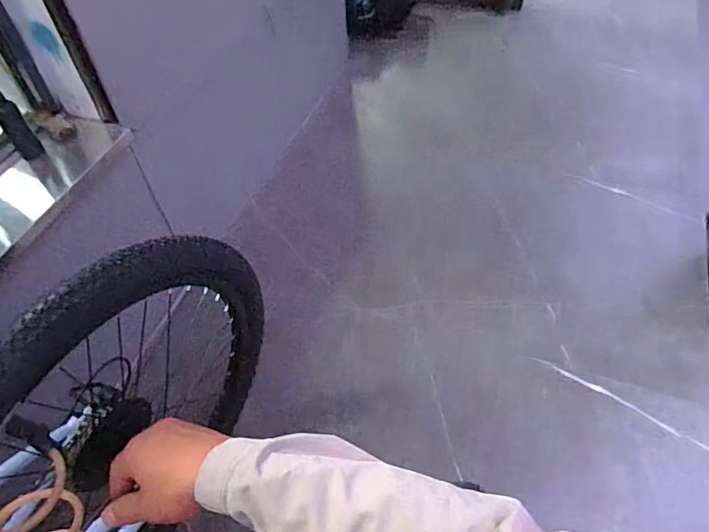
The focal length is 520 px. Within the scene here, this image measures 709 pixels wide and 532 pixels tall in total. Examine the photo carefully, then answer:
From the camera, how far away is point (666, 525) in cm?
83.8

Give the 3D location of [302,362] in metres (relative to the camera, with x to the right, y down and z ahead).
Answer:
(-0.108, 0.202, 1.074)

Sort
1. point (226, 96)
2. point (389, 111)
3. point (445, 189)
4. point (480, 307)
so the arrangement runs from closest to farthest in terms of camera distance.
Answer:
point (480, 307)
point (226, 96)
point (445, 189)
point (389, 111)

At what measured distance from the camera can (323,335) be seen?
1.118 meters

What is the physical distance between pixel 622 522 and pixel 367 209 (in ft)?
2.882

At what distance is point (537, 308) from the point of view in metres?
1.136

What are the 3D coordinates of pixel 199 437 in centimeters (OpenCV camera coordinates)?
(-13.1, 14.6, 43.6)

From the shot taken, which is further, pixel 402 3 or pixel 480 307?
pixel 402 3

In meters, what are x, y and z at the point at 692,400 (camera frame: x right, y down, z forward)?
(0.652, 0.261, 1.007)

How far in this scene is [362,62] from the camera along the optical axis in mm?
1757

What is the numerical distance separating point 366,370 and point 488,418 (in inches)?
9.95

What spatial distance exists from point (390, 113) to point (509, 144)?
382 millimetres

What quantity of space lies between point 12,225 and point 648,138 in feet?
4.979

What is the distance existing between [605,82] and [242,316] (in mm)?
1368

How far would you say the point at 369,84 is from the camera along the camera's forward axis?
1715 mm

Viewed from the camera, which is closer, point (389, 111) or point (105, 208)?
point (105, 208)

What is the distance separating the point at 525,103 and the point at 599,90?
21.3 centimetres

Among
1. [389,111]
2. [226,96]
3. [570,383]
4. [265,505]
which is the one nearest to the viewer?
[265,505]

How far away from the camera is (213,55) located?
1.211m

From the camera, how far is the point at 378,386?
3.345ft

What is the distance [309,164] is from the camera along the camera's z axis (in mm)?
1495

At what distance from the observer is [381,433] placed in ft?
3.119

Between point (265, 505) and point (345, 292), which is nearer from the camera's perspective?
point (265, 505)
